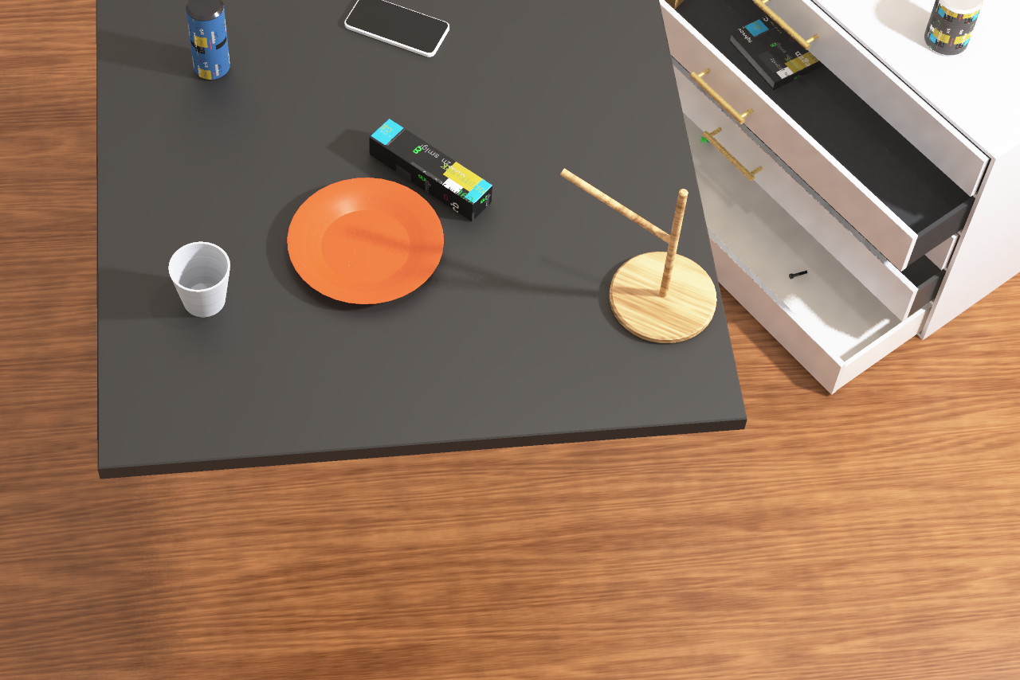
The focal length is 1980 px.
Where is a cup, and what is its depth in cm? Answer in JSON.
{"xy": [201, 277], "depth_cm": 265.7}
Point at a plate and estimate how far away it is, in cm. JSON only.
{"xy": [365, 240], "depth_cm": 271.6}
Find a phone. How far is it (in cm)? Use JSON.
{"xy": [398, 26], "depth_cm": 292.7}
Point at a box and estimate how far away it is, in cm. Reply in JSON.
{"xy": [430, 170], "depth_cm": 274.3}
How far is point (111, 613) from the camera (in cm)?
324.7
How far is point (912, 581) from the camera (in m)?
3.348
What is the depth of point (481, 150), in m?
2.817
